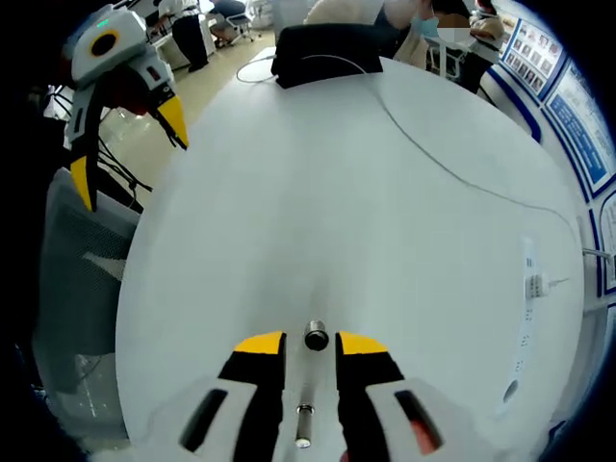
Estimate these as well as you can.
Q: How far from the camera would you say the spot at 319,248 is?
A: 7.6 inches
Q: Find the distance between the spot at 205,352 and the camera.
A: 6.4 inches
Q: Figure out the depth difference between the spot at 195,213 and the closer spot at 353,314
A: 1.3 inches
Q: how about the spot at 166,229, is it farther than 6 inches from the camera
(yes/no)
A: yes
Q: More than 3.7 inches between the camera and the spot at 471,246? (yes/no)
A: yes
